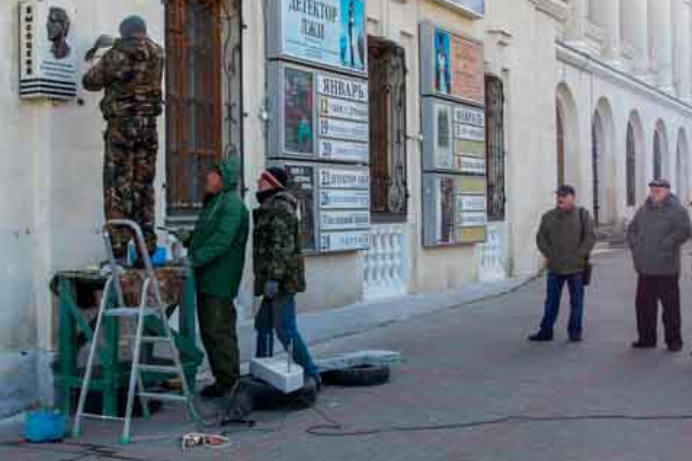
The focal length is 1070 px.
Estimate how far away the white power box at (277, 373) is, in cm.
757.4
